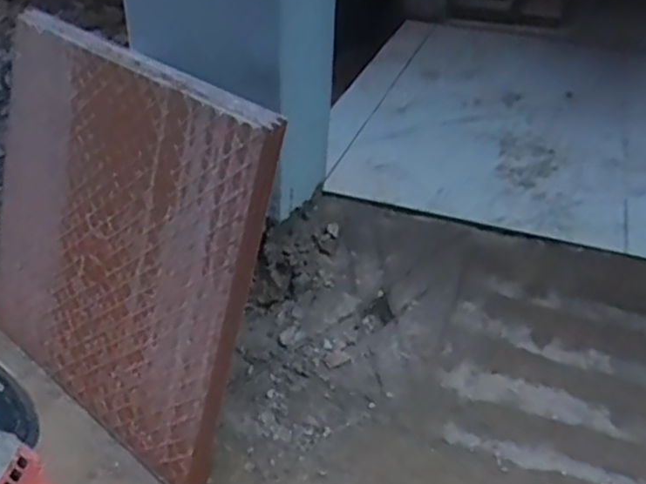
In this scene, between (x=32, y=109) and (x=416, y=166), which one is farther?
(x=416, y=166)

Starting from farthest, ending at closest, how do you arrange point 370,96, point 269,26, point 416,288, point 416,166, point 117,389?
point 370,96 → point 416,166 → point 416,288 → point 117,389 → point 269,26

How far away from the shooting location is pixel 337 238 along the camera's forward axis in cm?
111.7

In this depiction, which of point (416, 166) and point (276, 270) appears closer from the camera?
point (276, 270)

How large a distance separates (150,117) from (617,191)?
34.25 inches

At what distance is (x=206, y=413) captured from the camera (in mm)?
834

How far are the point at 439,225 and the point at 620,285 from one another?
288mm

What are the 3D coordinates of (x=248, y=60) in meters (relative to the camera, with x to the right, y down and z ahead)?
(-0.090, -0.219, 0.832)

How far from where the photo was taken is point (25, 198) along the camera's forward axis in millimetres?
1006

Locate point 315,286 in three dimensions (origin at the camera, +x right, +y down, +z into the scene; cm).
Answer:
(-1.2, 6.9, 106.2)

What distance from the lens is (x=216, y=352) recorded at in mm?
800

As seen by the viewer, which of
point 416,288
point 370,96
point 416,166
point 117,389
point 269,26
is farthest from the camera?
point 370,96

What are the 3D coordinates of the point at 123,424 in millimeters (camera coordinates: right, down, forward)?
(-274, 250, 939)

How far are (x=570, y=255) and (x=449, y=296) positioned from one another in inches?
8.50

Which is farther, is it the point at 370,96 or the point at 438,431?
the point at 370,96

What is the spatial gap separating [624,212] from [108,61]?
869 millimetres

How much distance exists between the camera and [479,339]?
1008mm

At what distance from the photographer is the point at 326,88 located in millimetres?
926

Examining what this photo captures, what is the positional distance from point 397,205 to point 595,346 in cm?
38.4

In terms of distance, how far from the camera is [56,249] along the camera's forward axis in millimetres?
983

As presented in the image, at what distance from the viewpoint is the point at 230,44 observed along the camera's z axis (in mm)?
834

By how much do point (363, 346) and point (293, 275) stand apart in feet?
0.48

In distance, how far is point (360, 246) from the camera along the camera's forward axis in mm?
1115
